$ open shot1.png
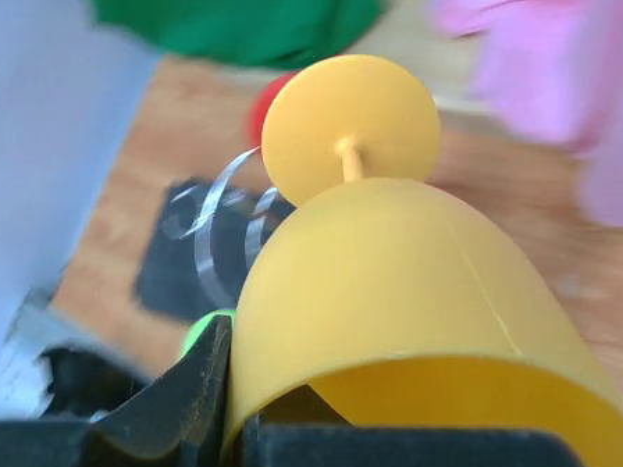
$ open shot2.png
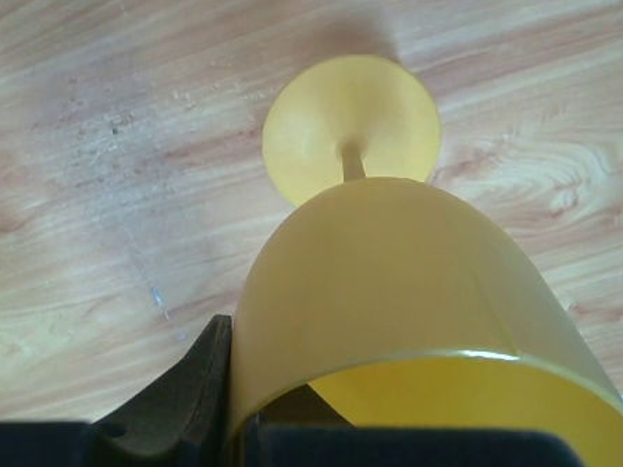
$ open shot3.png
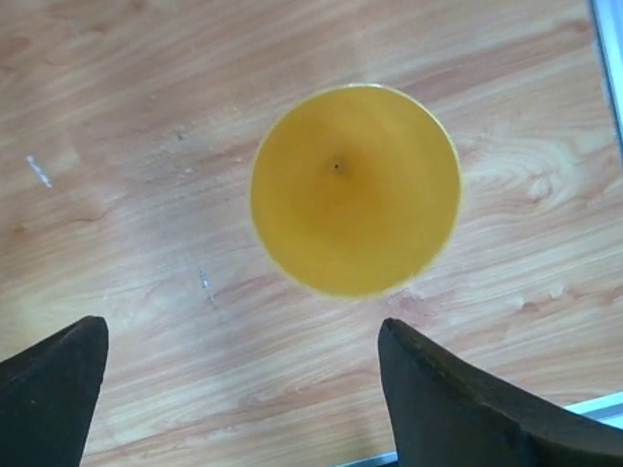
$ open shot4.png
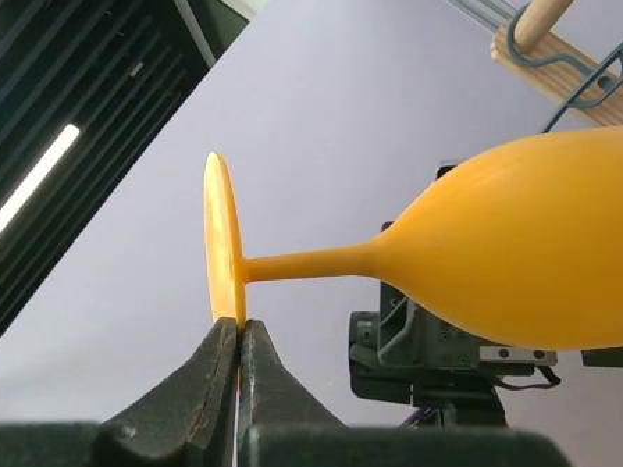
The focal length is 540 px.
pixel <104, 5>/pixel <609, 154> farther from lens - Pixel <104, 5>
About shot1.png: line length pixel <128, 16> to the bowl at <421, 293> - 26.7 inches
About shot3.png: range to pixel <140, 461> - 16.8 inches
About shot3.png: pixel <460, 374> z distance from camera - 4.1 inches
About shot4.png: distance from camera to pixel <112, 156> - 120.6 inches
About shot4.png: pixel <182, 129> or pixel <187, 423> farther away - Pixel <182, 129>
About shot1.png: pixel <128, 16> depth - 26.1 inches
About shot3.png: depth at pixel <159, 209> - 15.0 inches
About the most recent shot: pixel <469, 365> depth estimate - 13.2 inches
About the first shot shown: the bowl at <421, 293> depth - 3.9 inches
